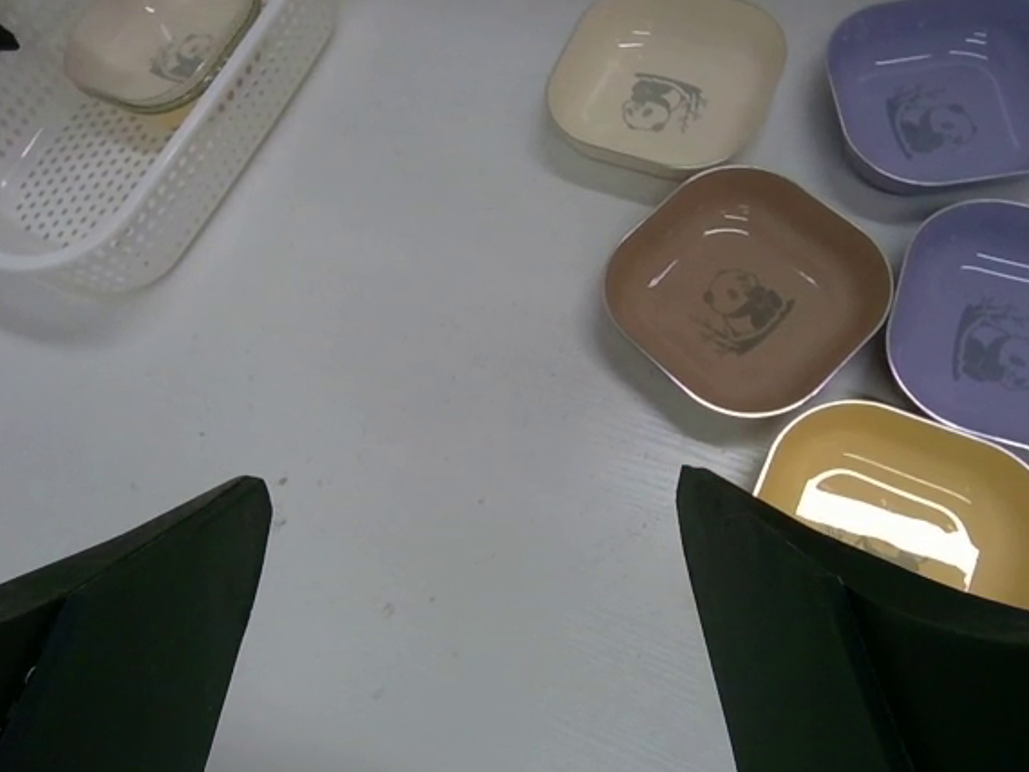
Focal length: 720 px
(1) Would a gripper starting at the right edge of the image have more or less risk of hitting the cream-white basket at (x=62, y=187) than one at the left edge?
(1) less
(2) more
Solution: (1) less
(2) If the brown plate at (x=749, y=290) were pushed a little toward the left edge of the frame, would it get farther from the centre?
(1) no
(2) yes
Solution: (1) no
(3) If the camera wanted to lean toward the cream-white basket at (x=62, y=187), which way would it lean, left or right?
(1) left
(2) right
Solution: (1) left
